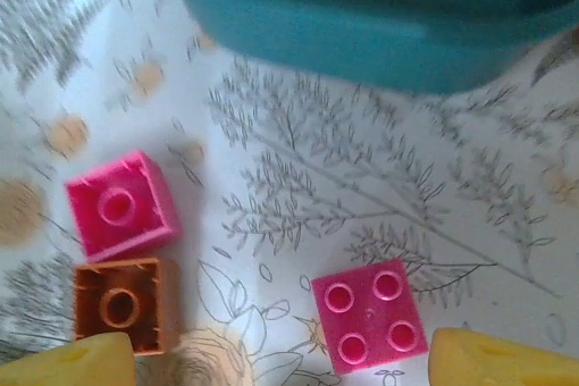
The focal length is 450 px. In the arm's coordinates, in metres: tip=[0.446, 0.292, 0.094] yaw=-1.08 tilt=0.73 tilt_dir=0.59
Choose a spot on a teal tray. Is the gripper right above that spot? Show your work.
Teal tray: pixel (413, 1)
Where the gripper would land: (299, 336)
Error right in the picture ≈ 0.054 m
Error up in the picture ≈ 0.135 m
Picture right, in the arm's axes = (cos(yaw), sin(yaw)) = (cos(-1.08), sin(-1.08)) = (0.471, -0.882)
Picture up, in the arm's axes = (-sin(yaw), cos(yaw)) = (0.882, 0.471)
Move = error right * picture right + error up * picture up = 0.054 * (0.471, -0.882) + 0.135 * (0.882, 0.471) = (0.145, 0.016) m
Goal = tip + move = (0.446, 0.292) + (0.145, 0.016) = (0.591, 0.308) m
Length of the move = sqrt(0.145^2 + 0.016^2) = 0.146 m
Lined up (within 0.02 m)? 0.146 >= 0.02, so no
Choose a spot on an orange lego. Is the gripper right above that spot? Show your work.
Orange lego: pixel (128, 296)
Where the gripper would land: (299, 336)
Error right in the picture ≈ -0.059 m
Error up in the picture ≈ 0.015 m
Picture right, in the arm's axes = (cos(yaw), sin(yaw)) = (cos(-1.08), sin(-1.08)) = (0.471, -0.882)
Picture up, in the arm's axes = (-sin(yaw), cos(yaw)) = (0.882, 0.471)
Move = error right * picture right + error up * picture up = -0.059 * (0.471, -0.882) + 0.015 * (0.882, 0.471) = (-0.015, 0.059) m
Goal = tip + move = (0.446, 0.292) + (-0.015, 0.059) = (0.431, 0.351) m
Length of the move = sqrt((-0.015)^2 + 0.059^2) = 0.061 m
Lined up (within 0.02 m)? 0.061 >= 0.02, so no
